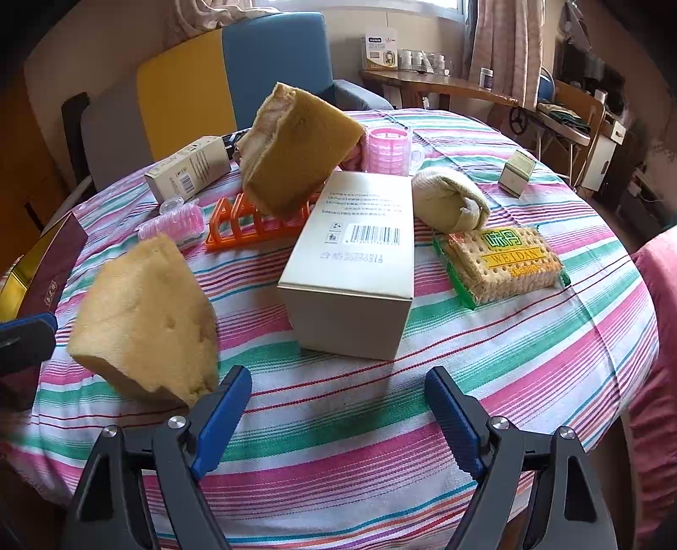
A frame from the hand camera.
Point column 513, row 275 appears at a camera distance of 13.3 cm.
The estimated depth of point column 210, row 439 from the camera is 6.9 cm.
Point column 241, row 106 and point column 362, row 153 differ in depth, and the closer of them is point column 362, row 153.
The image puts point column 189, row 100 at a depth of 62.9 cm.
